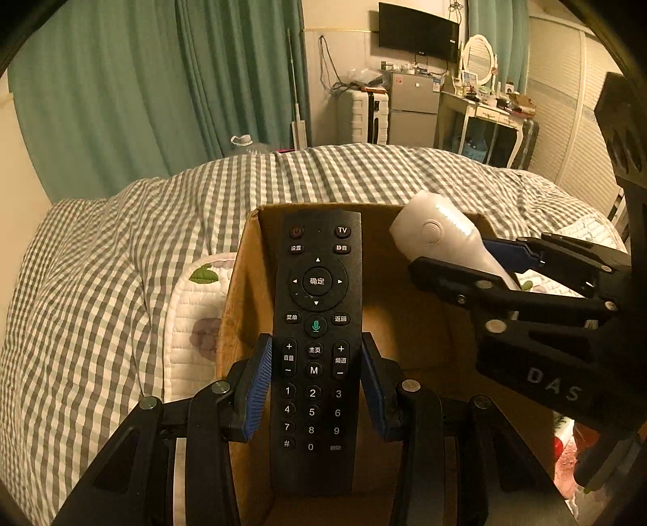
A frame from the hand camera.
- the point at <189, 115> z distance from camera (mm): 1434
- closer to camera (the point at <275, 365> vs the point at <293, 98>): point at <275, 365>
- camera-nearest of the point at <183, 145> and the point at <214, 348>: point at <214, 348>
